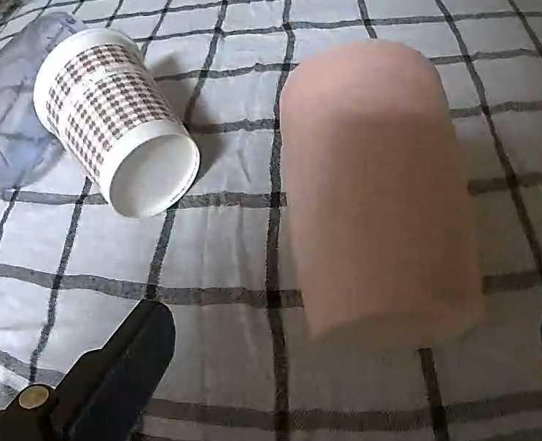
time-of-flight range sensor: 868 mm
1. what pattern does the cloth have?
a grid of dark lines
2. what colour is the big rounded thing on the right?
pinkish tan
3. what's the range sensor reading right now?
the range sensor is reading 868 mm.
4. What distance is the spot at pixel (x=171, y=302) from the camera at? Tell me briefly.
The spot at pixel (x=171, y=302) appears at a camera distance of 197 millimeters.
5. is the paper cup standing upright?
no, it's lying on its side
